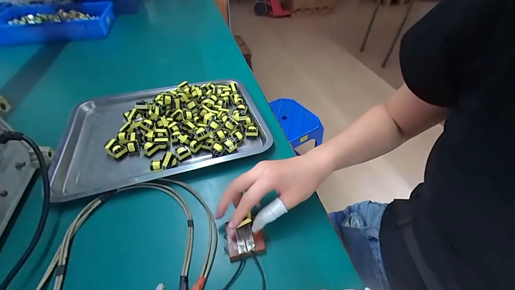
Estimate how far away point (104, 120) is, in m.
0.449
